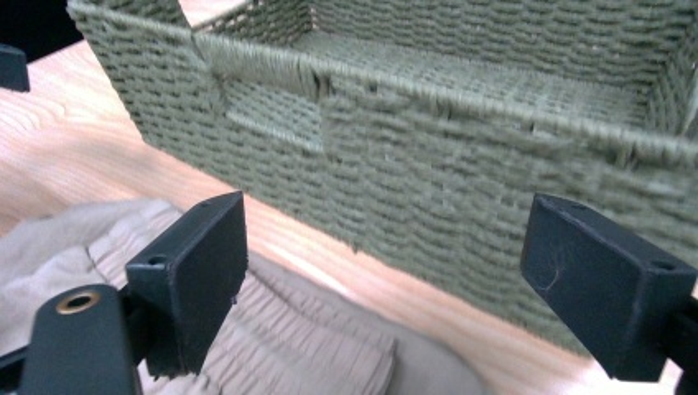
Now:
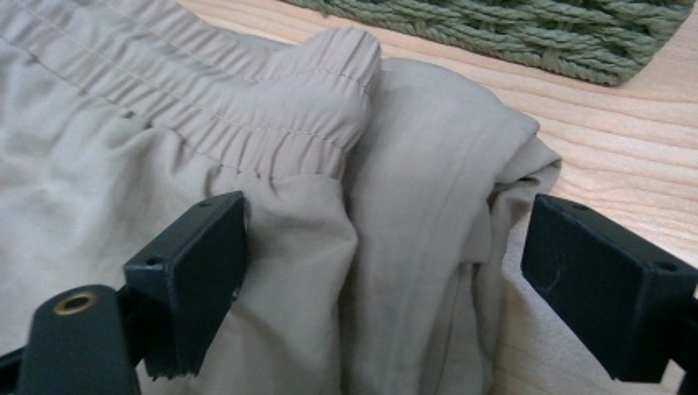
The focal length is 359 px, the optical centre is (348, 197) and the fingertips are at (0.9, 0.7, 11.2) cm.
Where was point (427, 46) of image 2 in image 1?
[435, 296]
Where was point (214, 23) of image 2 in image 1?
[267, 249]
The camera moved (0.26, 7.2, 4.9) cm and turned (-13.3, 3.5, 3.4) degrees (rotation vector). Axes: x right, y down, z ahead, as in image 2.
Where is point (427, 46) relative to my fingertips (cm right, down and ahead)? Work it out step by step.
In image 1: (435, 296)
Lens distortion: small
Corrected for the turn = (435, 296) rotated by (13.3, -3.5, -3.4) degrees = (413, 205)
Parallax in y = 205 - 46 = 159 px
Pixels from centre = 205 - 197 = 8 px
Depth = (focal length * move down - pixels from centre * move ahead) / parallax = (359 * 7.2 - 8 * 4.9) / 159 = (2584.8 - 39.2) / 159 = 2545.6 / 159 = 16.0 cm
Right of the camera = (x - centre x) * depth / focal length = (427 - 348) * 16.0 / 359 = 3.5 cm
Down from the camera = (y - centre y) * depth / focal length = (46 - 197) * 16.0 / 359 = -6.7 cm
Offset = (right, down, depth) - fingertips = (3.5, -6.7, 16.0) - (0.9, 0.7, 11.2) = (2.6, -7.4, 4.8) cm
Between the fingers? no
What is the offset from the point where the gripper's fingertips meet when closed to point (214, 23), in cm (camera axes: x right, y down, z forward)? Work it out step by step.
In image 1: (267, 249)
Lens distortion: small
Corrected for the turn = (267, 249) rotated by (13.3, -3.5, -3.4) degrees = (245, 171)
Parallax in y = 171 - 23 = 148 px
Pixels from centre = 171 - 197 = -26 px
Depth = (focal length * move down - pixels from centre * move ahead) / parallax = (359 * 7.2 - (-26) * 4.9) / 148 = (2584.8 - (-127.4)) / 148 = 2712.2 / 148 = 18.3 cm
Right of the camera = (x - centre x) * depth / focal length = (214 - 348) * 18.3 / 359 = -6.8 cm
Down from the camera = (y - centre y) * depth / focal length = (23 - 197) * 18.3 / 359 = -8.9 cm
Offset = (right, down, depth) - fingertips = (-6.8, -8.9, 18.3) - (0.9, 0.7, 11.2) = (-7.7, -9.6, 7.1) cm
Between the fingers? no
